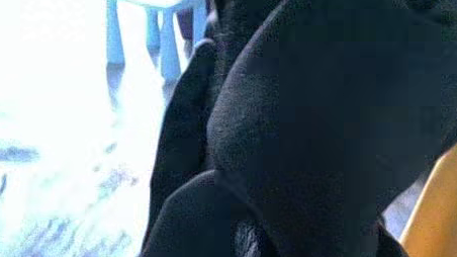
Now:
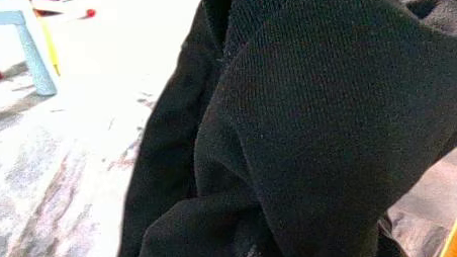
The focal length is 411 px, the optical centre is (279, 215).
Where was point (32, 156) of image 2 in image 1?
out of view
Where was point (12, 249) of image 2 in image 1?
out of view
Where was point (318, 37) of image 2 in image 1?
moved
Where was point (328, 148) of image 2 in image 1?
moved
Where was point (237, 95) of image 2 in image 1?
moved
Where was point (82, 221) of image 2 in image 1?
out of view
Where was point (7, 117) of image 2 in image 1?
out of view
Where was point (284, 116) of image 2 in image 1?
moved
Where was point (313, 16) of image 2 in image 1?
moved
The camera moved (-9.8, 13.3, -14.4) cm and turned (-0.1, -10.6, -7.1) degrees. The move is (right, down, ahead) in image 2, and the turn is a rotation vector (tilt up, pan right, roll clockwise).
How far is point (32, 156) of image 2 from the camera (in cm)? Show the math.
Same point in image 1: out of view, so can't triangulate
Depth ≈ 120.2 cm
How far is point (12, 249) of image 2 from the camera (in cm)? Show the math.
Same point in image 1: out of view, so can't triangulate
Depth ≈ 97.7 cm
